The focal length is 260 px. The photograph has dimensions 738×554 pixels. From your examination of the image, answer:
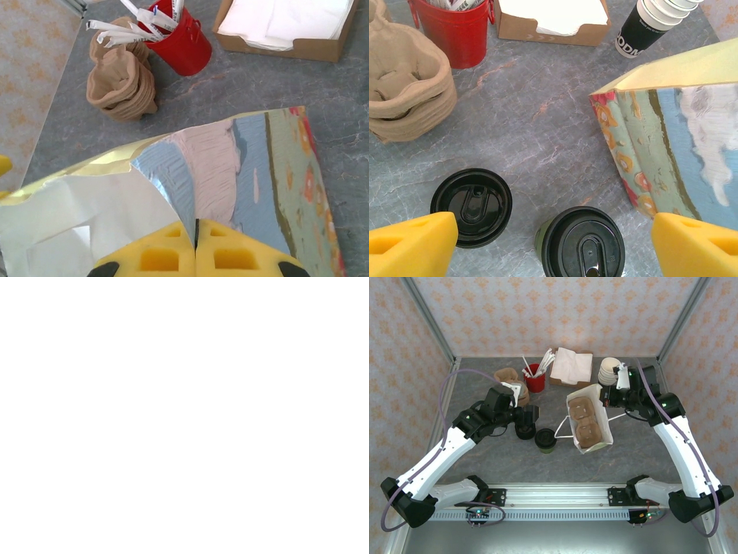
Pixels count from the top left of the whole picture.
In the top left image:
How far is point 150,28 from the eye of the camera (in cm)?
44.2

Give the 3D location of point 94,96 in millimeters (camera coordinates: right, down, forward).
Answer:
(-161, -75, 473)

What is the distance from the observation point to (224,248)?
71mm

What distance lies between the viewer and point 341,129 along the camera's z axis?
1.169 feet

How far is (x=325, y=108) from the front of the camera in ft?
1.228

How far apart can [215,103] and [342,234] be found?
0.925 feet

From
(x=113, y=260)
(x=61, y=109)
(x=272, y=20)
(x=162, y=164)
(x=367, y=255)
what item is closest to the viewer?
(x=113, y=260)

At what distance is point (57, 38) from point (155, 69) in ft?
1.456

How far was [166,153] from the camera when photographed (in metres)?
0.092

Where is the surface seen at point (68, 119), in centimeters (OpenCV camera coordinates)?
(-29.9, -4.8, 68.2)

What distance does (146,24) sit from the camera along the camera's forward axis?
435 millimetres

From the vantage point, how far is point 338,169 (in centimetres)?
34.5

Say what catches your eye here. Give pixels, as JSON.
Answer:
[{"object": "paper bag", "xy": [247, 170]}]

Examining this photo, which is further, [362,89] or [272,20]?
[272,20]

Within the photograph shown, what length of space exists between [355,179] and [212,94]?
10.62 inches

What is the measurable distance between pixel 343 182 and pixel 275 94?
169mm

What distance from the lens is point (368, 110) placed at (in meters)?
0.345

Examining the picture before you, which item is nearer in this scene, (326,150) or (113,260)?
(113,260)
